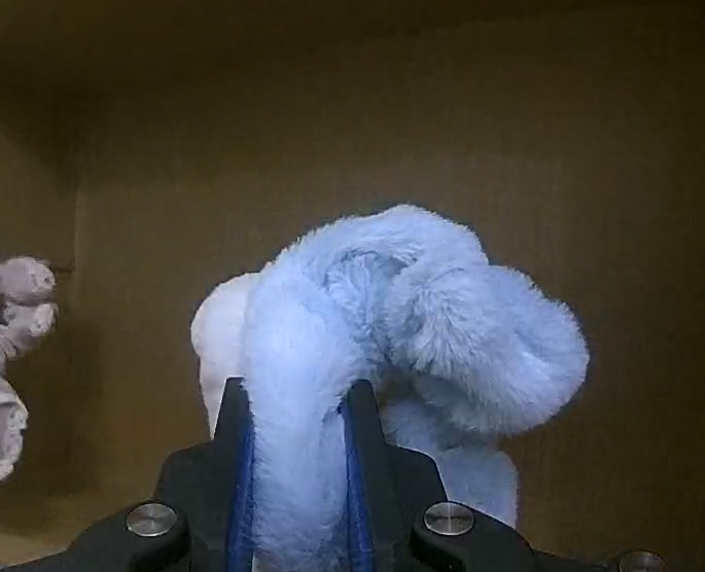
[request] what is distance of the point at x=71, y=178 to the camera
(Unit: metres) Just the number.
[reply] 0.270
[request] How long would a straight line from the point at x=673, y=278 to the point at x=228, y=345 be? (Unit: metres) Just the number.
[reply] 0.117
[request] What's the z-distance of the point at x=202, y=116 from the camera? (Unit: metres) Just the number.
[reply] 0.238
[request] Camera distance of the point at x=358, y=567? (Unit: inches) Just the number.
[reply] 3.1
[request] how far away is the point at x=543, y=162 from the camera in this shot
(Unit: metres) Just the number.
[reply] 0.176
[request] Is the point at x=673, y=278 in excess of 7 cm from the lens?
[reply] Yes.
